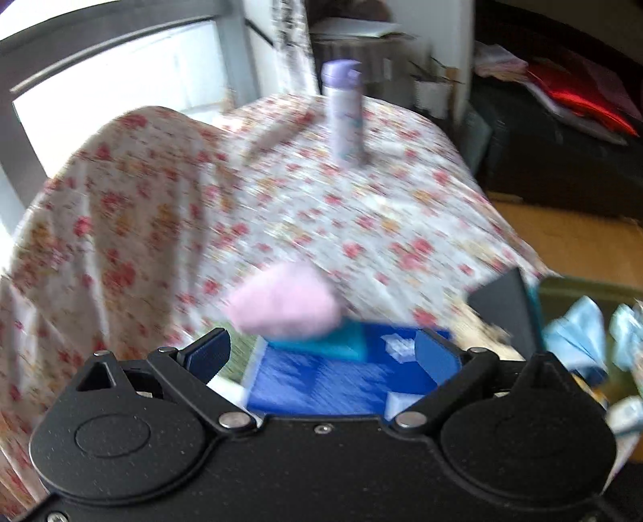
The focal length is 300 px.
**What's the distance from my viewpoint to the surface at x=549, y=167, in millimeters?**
772 mm from the camera.

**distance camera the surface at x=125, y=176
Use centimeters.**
Depth: 30.6 cm.

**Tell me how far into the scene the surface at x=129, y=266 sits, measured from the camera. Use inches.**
About 11.6 in.

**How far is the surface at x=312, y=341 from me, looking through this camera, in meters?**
Somewhere near 0.225 m.

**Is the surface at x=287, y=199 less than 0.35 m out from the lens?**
No.

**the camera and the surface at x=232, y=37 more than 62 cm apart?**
Yes.

